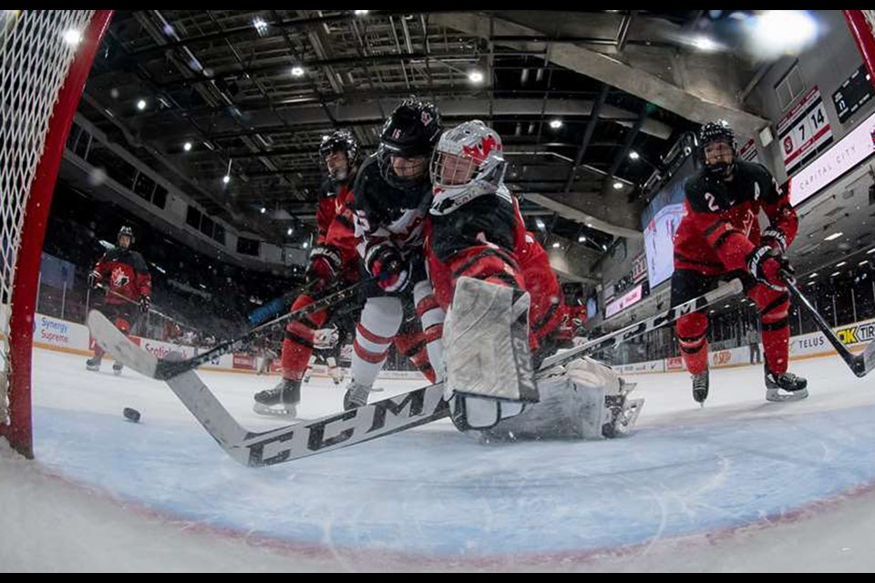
(1) Ignore everything else; how wide is the hockey skate located at <622, 412>?
a: 1.00 m b: 0.49 m c: 0.24 m d: 0.12 m
Solution: d
(2) Could you tell me the width of the white goalie mask?
a: 0.21 m b: 0.11 m
Solution: a
(3) How wide does the goalie stick located at <344, 421> measure?
a: 0.02 m b: 0.04 m c: 0.08 m
Solution: c
(4) Please tell me the depth of the hockey skate located at <622, 412> as seen from the camera.
a: 0.94 m b: 1.89 m c: 3.83 m d: 0.46 m
Solution: b
(5) Find the distance between the white goalie mask and the camera.
a: 0.87 m b: 1.51 m
Solution: b
(6) Tell me the distance from the camera to the goalie stick located at <344, 421>.
a: 1.35 m b: 4.62 m c: 2.50 m
Solution: a
(7) real length of the black hockey helmet located at <408, 138>?
a: 0.49 m b: 0.27 m
Solution: b
